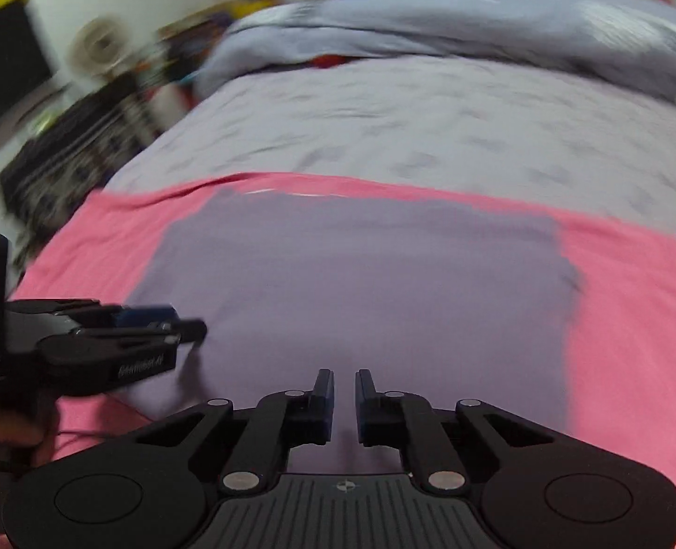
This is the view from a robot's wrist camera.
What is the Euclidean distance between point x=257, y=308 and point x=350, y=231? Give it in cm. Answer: Best guess: 10.7 centimetres.
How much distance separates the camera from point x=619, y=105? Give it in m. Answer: Close to 0.440 metres.
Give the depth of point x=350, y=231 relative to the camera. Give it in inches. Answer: Around 12.2 inches.
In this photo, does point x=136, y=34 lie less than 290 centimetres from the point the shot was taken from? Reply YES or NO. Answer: YES
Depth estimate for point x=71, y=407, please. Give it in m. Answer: 0.239 metres or so.
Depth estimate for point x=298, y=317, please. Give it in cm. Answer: About 25.2 centimetres.
